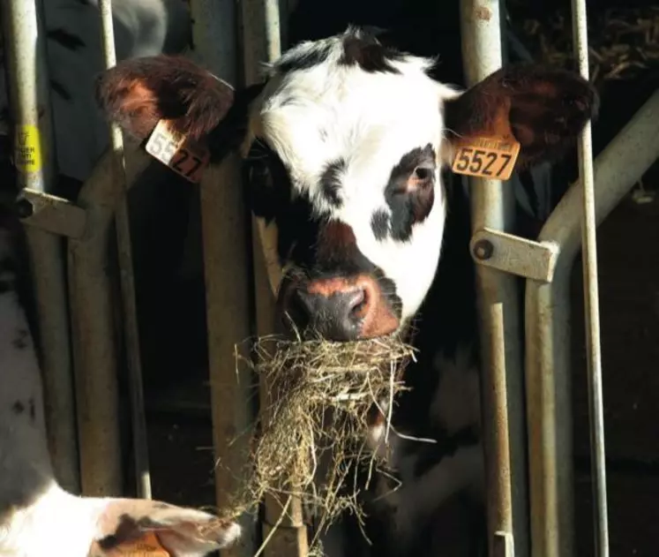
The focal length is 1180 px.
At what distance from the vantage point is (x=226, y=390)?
7.73ft

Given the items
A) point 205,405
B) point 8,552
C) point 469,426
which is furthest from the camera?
point 205,405

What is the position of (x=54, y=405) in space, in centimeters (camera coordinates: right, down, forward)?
(-58, 27, 248)

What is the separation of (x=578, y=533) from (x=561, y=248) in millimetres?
1265

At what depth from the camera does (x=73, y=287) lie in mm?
2430

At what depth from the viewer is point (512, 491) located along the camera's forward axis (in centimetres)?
220

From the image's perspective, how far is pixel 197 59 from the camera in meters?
2.38

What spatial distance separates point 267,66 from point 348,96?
0.60ft

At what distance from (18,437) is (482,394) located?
890mm

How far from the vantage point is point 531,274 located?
2076 mm

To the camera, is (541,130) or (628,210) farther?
(628,210)

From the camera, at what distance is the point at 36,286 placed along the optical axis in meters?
2.47

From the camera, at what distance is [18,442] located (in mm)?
2266

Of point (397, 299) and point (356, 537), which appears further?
point (356, 537)

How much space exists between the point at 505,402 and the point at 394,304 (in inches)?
10.6

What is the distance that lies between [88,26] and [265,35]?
1.32 m

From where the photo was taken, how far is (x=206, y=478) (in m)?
3.38

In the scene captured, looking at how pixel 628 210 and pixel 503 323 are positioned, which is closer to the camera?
pixel 503 323

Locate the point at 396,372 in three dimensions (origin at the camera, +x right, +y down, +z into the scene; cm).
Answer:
(13, 19, 235)

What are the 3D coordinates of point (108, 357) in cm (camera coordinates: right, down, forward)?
(-46, 16, 244)

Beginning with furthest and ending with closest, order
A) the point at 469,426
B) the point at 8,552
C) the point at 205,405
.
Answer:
the point at 205,405
the point at 469,426
the point at 8,552

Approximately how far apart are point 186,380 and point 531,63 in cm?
156

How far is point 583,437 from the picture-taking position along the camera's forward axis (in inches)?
122
